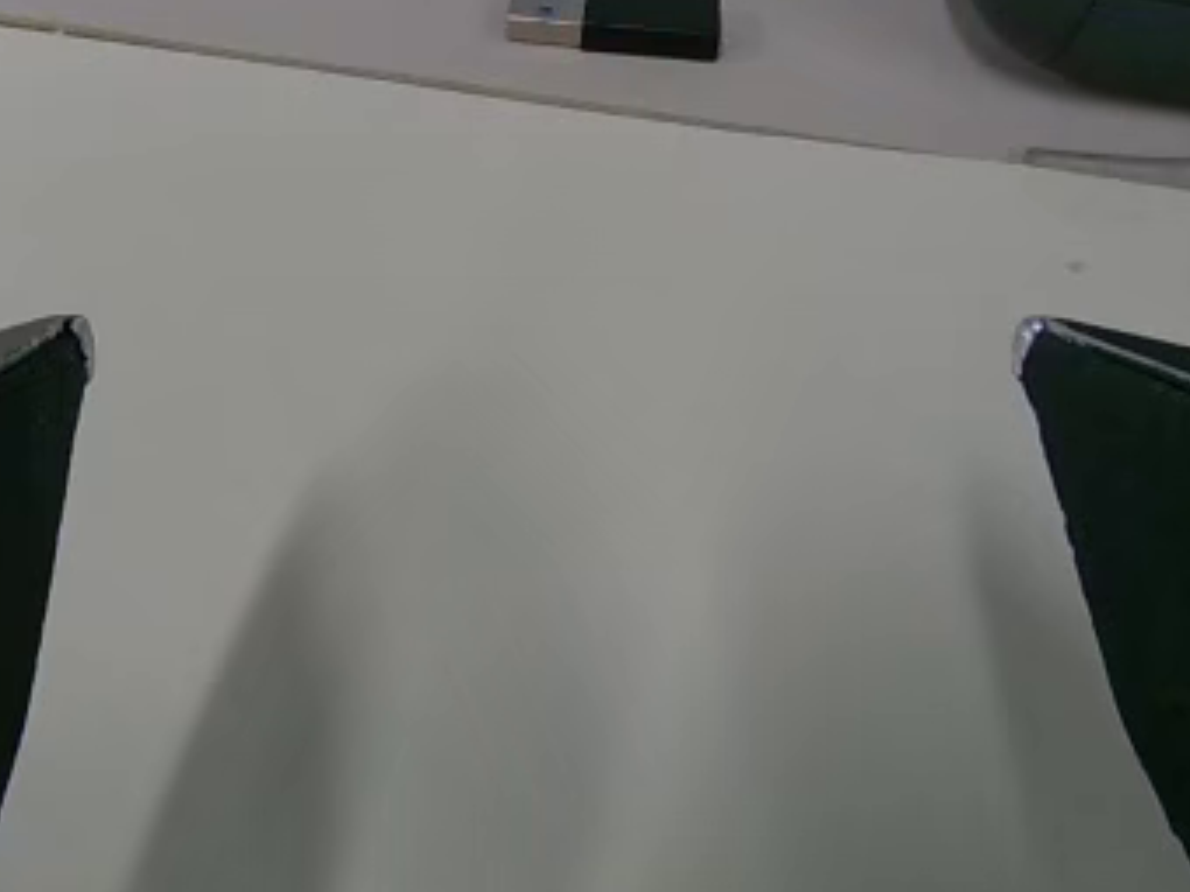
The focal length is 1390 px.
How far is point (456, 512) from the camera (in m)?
0.146
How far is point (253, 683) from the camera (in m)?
0.132
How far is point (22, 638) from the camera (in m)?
0.084
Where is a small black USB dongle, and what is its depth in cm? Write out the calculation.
Location: (554, 12)
Endpoints: (513, 9), (718, 27)
Span in pixels = √((718 − 513)² + (27 − 9)²) = 206 px
Actual span ≈ 3.2 cm
Distance = focal length × actual span ÷ span in pixels = 1390 × 3.2 ÷ 206 = 21.6 cm
